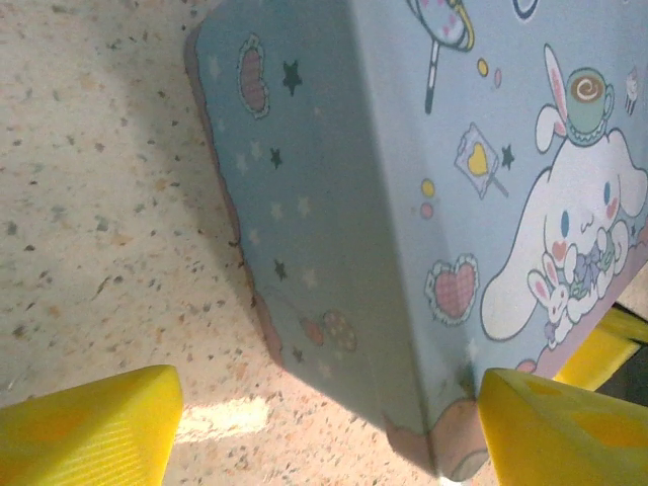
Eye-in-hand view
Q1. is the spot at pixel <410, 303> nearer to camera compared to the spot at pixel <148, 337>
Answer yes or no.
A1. Yes

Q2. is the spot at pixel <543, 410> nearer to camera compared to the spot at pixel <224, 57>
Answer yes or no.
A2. Yes

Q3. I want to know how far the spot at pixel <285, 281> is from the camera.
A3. 115 mm

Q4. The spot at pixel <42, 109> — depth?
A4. 97 mm

